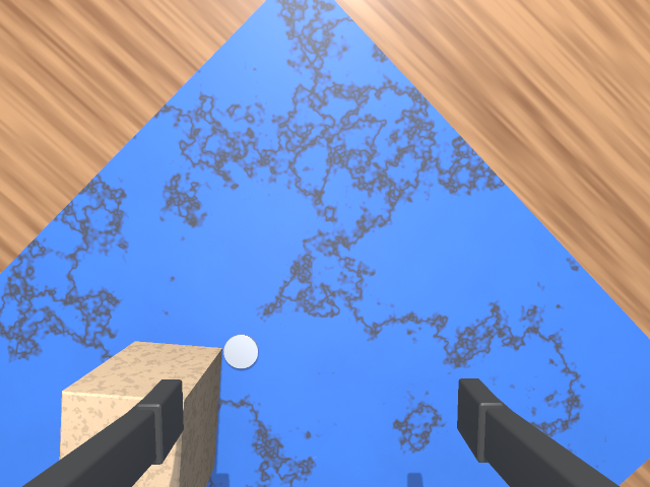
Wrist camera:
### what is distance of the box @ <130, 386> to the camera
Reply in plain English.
Approximately 0.160 m.

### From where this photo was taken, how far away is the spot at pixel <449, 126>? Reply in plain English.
Estimated at 0.206 m.

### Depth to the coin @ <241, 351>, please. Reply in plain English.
Approximately 0.211 m.

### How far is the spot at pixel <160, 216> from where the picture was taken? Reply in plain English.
Somewhere near 0.207 m.

